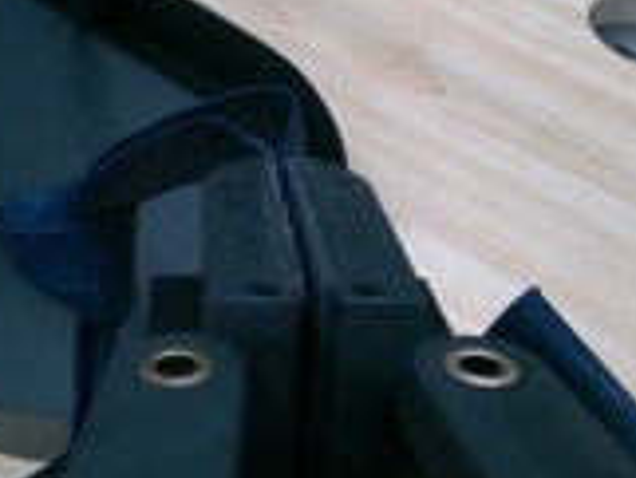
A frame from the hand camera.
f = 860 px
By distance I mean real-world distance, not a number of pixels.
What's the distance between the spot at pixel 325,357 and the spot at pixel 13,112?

approximately 24 cm

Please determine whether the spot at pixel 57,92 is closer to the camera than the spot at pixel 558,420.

no

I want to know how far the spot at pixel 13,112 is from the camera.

approximately 29 cm

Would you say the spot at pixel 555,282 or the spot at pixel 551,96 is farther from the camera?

the spot at pixel 551,96

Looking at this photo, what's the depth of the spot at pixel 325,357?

approximately 8 cm

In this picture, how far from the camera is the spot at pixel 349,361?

approximately 8 cm

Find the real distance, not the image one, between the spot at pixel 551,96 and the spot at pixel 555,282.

approximately 8 cm

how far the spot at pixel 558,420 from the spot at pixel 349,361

approximately 2 cm

